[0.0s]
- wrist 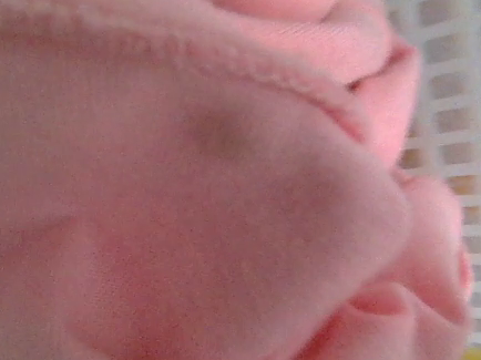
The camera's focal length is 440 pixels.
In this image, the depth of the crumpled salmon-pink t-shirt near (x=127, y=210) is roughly 8 centimeters.
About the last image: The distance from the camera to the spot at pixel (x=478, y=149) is 14 centimeters.
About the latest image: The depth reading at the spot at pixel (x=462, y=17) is 13 centimeters.
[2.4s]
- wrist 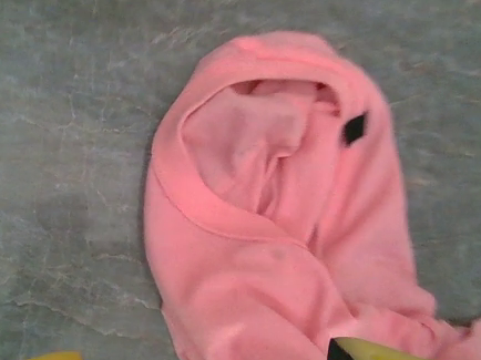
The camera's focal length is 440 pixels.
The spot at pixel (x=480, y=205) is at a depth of 35 centimeters.
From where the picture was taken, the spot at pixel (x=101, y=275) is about 24 centimeters away.
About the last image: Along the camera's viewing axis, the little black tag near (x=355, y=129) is 28 centimeters out.
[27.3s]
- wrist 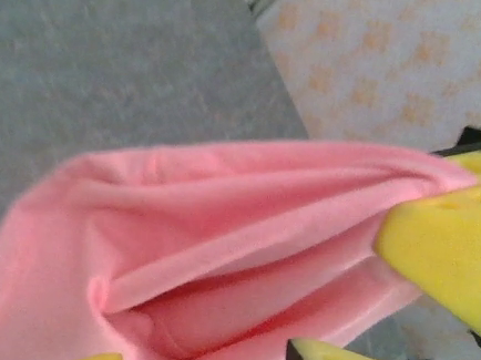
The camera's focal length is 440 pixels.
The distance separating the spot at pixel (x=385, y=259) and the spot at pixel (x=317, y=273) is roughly 2 centimeters.
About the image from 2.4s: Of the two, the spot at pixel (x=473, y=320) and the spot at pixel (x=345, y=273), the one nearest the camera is the spot at pixel (x=345, y=273).
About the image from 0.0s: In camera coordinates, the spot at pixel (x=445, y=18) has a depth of 13 centimeters.
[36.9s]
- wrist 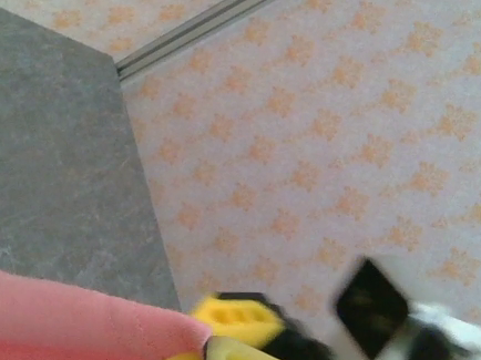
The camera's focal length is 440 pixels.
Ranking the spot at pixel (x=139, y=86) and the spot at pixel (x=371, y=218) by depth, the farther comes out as the spot at pixel (x=139, y=86).
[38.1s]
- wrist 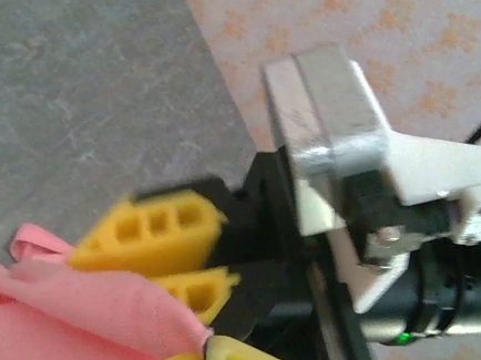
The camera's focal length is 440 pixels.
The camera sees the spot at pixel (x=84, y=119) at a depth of 53 centimeters.
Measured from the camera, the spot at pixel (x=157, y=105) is 64 centimeters away.
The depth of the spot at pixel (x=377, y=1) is 70 centimeters.
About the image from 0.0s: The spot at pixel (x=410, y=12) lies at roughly 13 centimeters from the camera.
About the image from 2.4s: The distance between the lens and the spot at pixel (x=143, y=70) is 26 centimeters.
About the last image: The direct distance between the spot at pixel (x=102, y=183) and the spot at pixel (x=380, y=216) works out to 45 centimeters.
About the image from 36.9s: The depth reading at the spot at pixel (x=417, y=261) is 71 centimeters.
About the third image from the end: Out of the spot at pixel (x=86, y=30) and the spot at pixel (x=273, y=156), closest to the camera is the spot at pixel (x=273, y=156).
